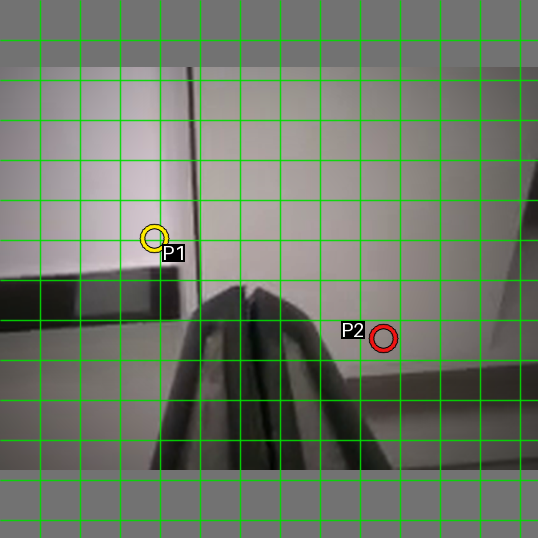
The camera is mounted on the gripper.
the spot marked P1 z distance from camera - 28.1in.
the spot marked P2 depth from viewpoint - 21.6in.
